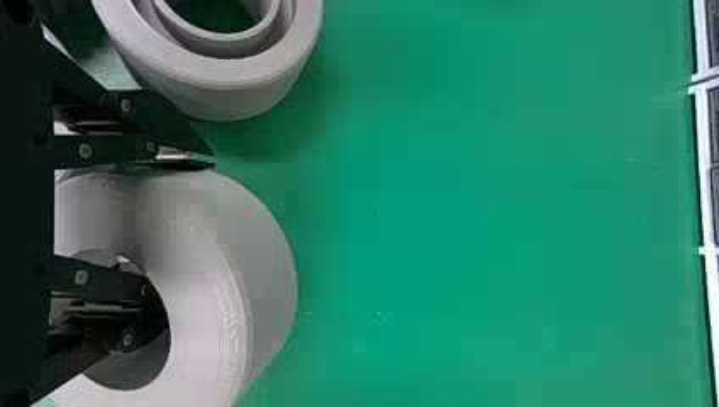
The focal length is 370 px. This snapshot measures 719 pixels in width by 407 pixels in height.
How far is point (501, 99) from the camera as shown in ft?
0.908

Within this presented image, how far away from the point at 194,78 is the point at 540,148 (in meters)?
0.251

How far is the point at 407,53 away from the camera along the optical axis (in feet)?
0.824

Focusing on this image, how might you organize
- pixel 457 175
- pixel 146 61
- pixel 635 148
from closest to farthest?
pixel 146 61, pixel 457 175, pixel 635 148

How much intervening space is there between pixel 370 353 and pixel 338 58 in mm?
185

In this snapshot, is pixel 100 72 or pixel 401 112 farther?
pixel 401 112

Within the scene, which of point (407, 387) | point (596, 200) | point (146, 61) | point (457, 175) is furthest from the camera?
point (596, 200)

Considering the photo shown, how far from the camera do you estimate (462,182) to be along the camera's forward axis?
0.258 metres

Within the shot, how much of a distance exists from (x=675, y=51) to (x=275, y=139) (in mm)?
412

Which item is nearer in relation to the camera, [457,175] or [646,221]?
[457,175]

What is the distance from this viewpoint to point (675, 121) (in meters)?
0.354

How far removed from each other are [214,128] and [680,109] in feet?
1.412

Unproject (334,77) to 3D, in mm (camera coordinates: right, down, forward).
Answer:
(-16, -81, 230)

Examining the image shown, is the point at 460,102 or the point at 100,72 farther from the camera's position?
the point at 460,102

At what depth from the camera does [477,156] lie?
26.5 cm

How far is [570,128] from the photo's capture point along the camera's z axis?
302mm

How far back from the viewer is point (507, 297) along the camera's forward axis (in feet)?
0.866

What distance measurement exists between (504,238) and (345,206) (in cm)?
12.4

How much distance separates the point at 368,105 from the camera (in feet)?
0.776

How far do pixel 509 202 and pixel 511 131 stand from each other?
0.180ft

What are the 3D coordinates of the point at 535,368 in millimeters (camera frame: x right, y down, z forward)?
(128, 119, 267)

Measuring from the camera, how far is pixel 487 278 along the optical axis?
259 millimetres

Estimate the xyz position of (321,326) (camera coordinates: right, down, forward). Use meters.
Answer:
(-0.023, 0.070, 0.214)
